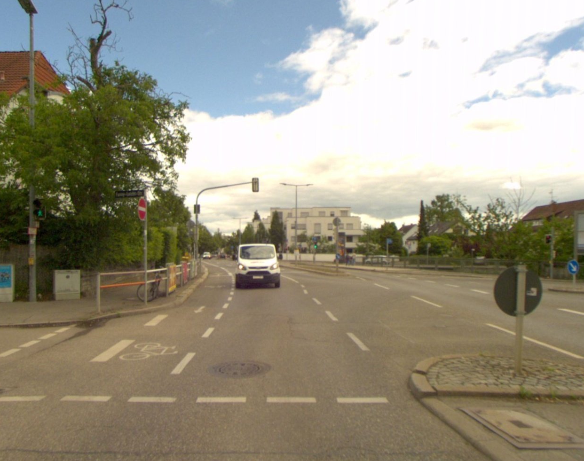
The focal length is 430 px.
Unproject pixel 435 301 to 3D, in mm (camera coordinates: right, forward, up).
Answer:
(4143, 13056, -2138)

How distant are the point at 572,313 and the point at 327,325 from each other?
6.67 metres

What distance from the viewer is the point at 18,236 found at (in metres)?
12.2

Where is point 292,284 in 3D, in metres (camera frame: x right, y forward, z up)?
(-0.12, 19.33, -2.47)

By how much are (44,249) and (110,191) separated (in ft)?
8.56

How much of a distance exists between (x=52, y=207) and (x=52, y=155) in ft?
8.97

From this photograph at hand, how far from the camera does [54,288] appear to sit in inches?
456

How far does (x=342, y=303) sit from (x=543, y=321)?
4760 mm

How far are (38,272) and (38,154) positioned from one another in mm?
3705

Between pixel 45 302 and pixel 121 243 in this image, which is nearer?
pixel 45 302

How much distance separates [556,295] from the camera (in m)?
15.4

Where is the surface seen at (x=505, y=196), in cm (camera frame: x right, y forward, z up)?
(1529, 3314, 240)

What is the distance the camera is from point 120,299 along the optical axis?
13285 mm

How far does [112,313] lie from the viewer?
10.5 meters

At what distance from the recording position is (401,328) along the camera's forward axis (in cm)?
854

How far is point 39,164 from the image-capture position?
11.0 m

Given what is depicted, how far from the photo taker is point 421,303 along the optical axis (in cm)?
1252

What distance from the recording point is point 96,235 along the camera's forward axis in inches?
494

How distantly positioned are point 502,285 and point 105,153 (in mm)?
10422

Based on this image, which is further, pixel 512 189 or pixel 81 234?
pixel 512 189

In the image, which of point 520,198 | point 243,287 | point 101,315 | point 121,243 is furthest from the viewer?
point 520,198

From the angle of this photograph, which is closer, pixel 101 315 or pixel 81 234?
pixel 101 315

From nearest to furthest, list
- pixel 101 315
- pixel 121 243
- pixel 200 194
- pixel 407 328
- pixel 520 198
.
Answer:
pixel 407 328 → pixel 101 315 → pixel 121 243 → pixel 200 194 → pixel 520 198
